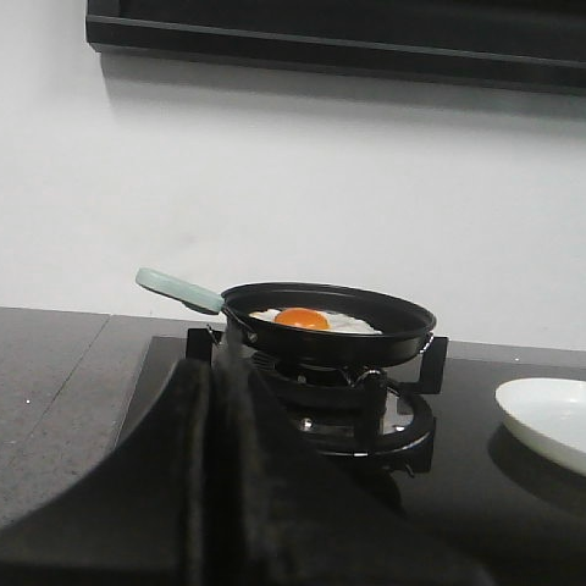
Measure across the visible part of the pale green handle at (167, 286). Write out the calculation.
Physical span ≈ 6.2 cm
Edge pixels: (137, 274), (221, 308)
Span in pixels = sqrt((221 - 137)^2 + (308 - 274)^2) = 91 px
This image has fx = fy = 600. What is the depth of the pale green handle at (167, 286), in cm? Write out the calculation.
Distance = focal length * physical span / span in pixels = 600 * 6.2 / 91 = 40.9 cm
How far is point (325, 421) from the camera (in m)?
0.428
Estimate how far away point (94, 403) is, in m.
0.473
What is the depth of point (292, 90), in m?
0.706
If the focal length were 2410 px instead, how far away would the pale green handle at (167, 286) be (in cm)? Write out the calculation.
Distance = focal length * physical span / span in pixels = 2410 * 6.2 / 91 = 164.2 cm
